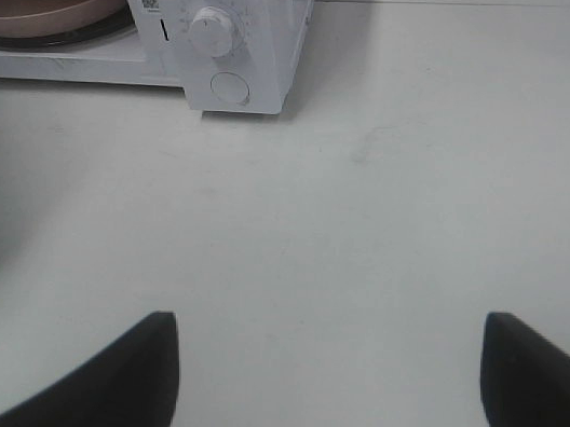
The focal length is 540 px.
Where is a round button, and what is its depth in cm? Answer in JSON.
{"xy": [229, 86], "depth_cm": 50.6}
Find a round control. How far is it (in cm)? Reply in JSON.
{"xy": [215, 36], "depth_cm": 44.7}
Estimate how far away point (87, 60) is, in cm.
51.4
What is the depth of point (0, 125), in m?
0.552
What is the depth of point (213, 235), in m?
0.447
